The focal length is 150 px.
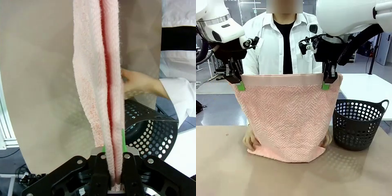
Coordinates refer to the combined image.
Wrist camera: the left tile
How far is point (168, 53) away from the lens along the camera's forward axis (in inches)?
19.05

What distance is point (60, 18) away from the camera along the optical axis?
41.1cm

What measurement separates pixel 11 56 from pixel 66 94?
232 mm

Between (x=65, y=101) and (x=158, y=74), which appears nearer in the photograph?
(x=65, y=101)

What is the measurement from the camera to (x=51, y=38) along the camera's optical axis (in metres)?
0.430

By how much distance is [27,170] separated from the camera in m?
1.611

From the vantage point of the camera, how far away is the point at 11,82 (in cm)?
44.3

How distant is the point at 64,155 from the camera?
23.16 inches

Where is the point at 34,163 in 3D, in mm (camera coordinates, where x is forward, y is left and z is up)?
(570, 287, -290)

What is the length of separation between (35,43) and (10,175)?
1.956 metres

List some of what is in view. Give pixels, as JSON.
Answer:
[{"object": "towel", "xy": [100, 90]}]

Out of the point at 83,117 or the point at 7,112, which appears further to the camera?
the point at 7,112

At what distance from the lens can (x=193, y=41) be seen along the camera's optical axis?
0.367 meters

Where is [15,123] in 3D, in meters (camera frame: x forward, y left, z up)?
(0.492, 0.311, -0.092)

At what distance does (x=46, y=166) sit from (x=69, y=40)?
1.734ft

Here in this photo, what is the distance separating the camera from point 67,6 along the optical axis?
402 millimetres

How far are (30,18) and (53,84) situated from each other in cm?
23.5

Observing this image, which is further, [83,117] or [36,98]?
[83,117]
